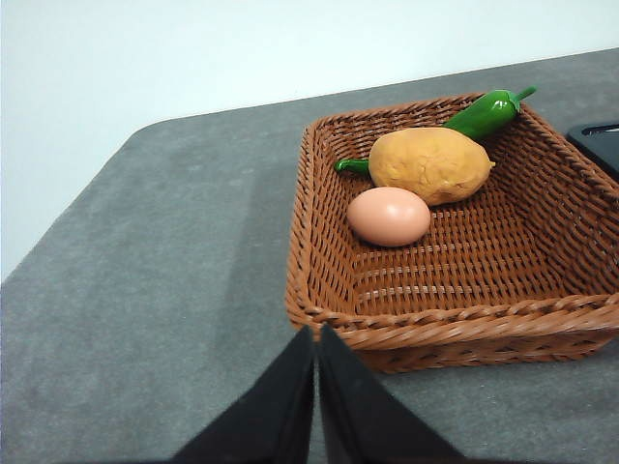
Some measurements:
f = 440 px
Operator: I'm about to grab the egg @ 389,216. How wide is it? Round it.
Robot: ~6 cm
Operator: Straight-line distance, the egg @ 389,216 to the wicker basket @ 455,338? Round it.
Robot: ~13 cm
Operator: depth of the wicker basket @ 455,338
Round it.
Robot: ~19 cm
Operator: What's the depth of the green pepper @ 488,114 in this frame? Round it.
Robot: ~37 cm
